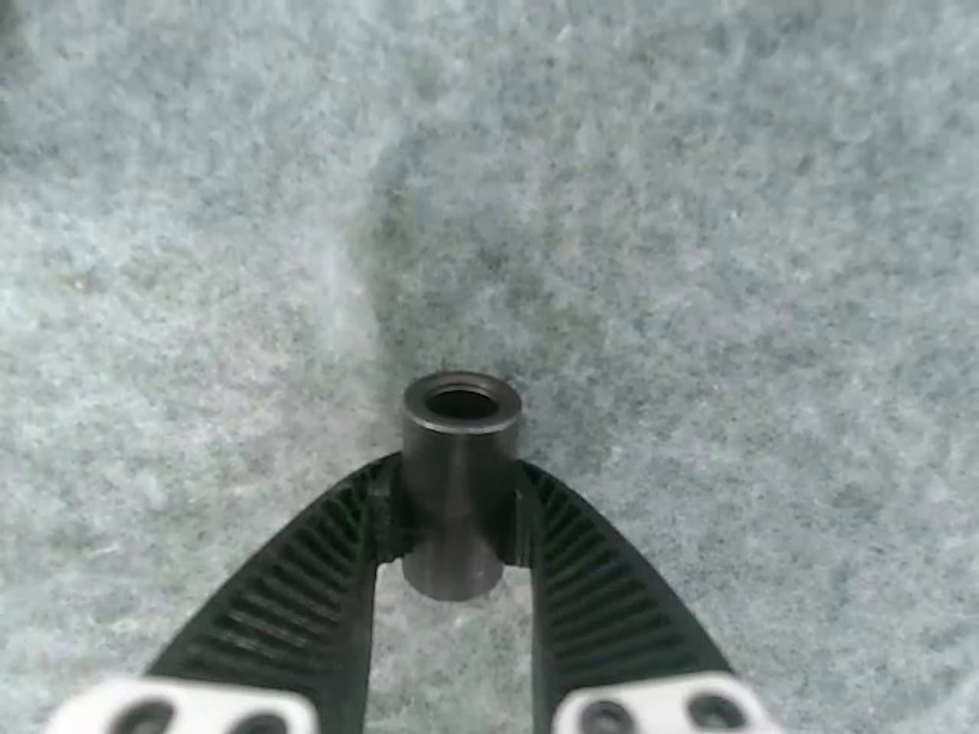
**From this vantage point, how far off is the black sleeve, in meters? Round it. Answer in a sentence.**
It's about 0.11 m away.

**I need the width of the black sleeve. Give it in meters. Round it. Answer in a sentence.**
It measures about 0.02 m.

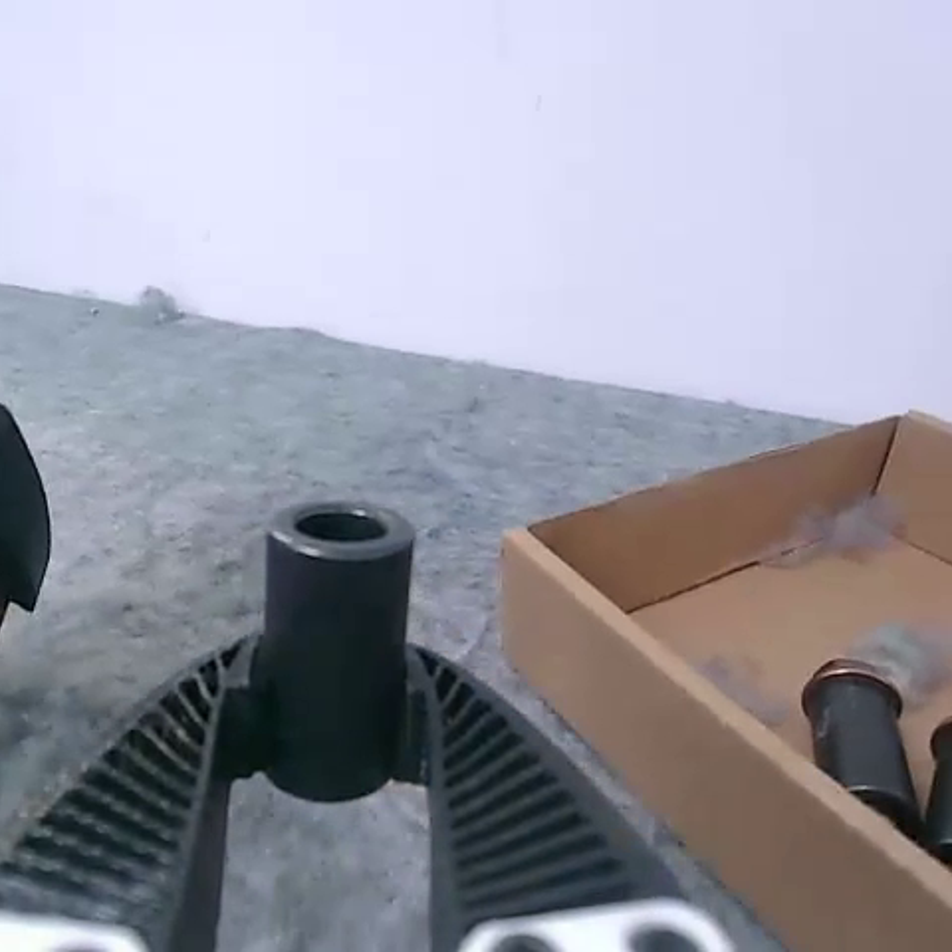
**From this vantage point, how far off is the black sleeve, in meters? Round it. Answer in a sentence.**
It's about 0.11 m away.

